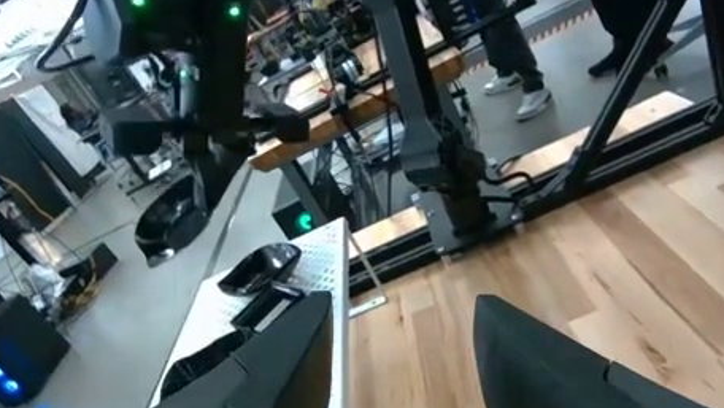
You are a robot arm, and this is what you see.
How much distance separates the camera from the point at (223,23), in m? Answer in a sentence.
The distance between the lens and the point at (223,23) is 0.428 m.
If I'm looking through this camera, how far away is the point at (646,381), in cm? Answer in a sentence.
From where the picture was taken, the point at (646,381) is about 6.8 cm away.
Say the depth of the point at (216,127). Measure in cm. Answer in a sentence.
In camera coordinates, the point at (216,127) has a depth of 46.1 cm.
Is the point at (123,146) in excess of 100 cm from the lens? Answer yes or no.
no
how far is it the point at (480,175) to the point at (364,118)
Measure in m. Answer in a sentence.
The point at (480,175) and the point at (364,118) are 1.020 m apart.
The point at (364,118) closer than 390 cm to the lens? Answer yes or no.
yes
